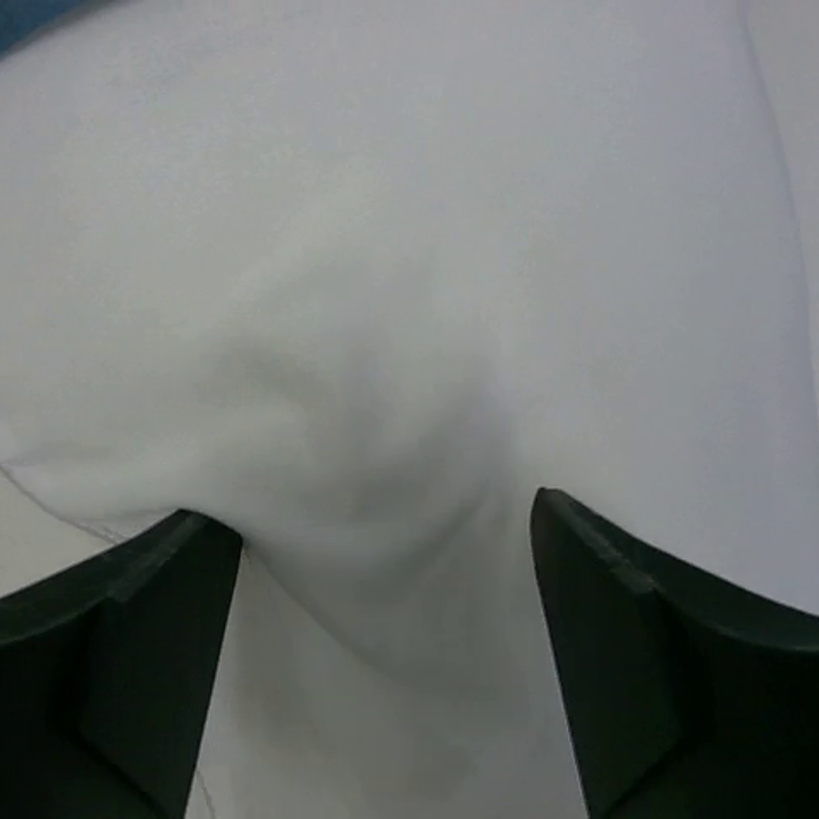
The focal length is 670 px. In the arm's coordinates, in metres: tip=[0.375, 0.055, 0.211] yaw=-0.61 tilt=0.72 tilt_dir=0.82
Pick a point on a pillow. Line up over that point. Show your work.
Pillow: pixel (357, 256)
Where the gripper would land: (378, 497)
Offset right in the picture ≈ -0.004 m
Offset up in the picture ≈ 0.055 m
Picture right, in the arm's axes = (cos(yaw), sin(yaw)) = (cos(-0.61), sin(-0.61)) = (0.820, -0.573)
Picture up, in the arm's axes = (-sin(yaw), cos(yaw)) = (0.573, 0.820)
Move = offset right × picture right + offset up × picture up = -0.004 × (0.820, -0.573) + 0.055 × (0.573, 0.820) = (0.028, 0.047) m
Target = tip + move = (0.375, 0.055) + (0.028, 0.047) = (0.403, 0.102) m
Length of the move = √(0.028² + 0.047²) = 0.055 m
Lined up already (within 0.02 m)? 0.055 ≥ 0.02, so no
